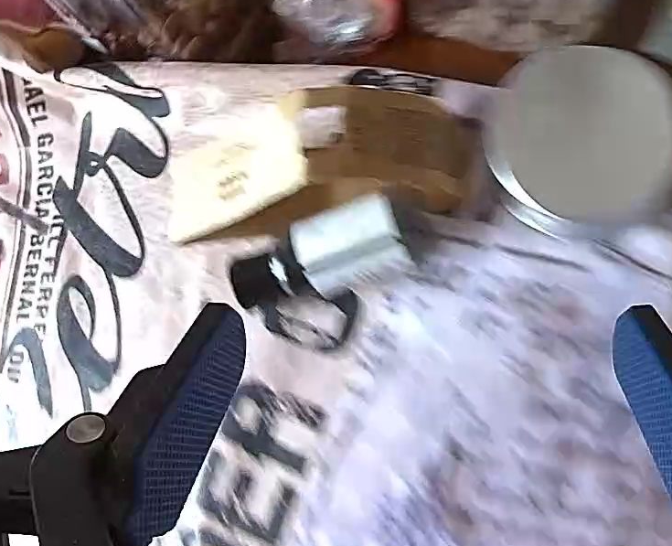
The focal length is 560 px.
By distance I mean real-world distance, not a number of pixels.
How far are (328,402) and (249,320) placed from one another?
0.149 feet

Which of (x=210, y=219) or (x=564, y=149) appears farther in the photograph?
(x=210, y=219)

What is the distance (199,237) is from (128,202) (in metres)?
0.07

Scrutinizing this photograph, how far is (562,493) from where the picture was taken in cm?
16.0

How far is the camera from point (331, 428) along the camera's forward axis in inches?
7.64

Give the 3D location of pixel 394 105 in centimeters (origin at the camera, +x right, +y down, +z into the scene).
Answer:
(2.0, -6.0, 19.4)

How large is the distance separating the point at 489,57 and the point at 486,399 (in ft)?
0.44

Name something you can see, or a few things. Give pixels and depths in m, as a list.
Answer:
- round metal tin [591, 131]: 0.166 m
- cloth [441, 480]: 0.176 m

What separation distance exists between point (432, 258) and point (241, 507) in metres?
0.12

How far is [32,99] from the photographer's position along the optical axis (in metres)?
0.27

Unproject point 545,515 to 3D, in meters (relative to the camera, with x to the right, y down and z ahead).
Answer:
(0.062, 0.080, 0.160)

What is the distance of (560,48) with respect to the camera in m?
0.17

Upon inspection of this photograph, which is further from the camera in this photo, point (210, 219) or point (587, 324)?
point (210, 219)

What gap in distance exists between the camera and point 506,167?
17.5 centimetres

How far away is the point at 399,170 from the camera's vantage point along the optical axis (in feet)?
0.62

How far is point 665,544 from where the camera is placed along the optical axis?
142 mm

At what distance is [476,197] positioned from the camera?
0.645 feet

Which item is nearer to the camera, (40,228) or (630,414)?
(630,414)
